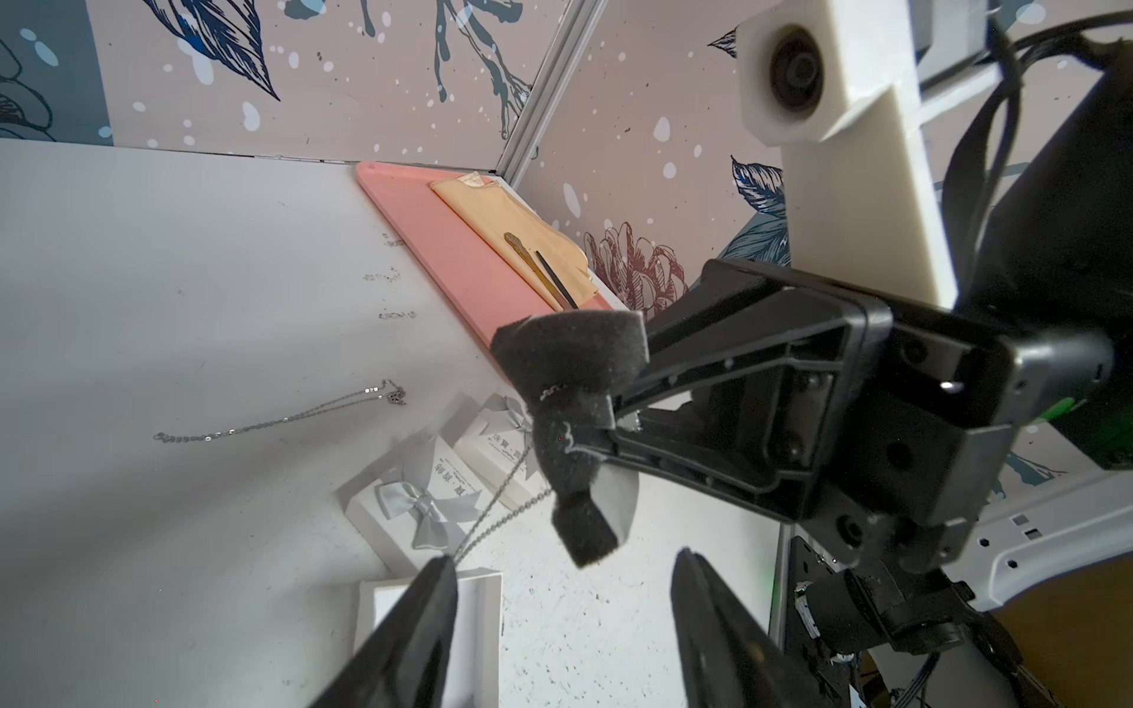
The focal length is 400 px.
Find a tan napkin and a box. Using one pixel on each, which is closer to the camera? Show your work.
Tan napkin: at (490, 210), depth ≈ 62.9 cm
Box: at (434, 473), depth ≈ 28.8 cm
Depths: 28.8 < 62.9
Closer to the camera: box
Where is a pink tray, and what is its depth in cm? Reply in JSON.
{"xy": [493, 298], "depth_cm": 50.2}
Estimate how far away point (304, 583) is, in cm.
23.0
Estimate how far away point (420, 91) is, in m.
0.58
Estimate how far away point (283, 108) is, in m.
0.46
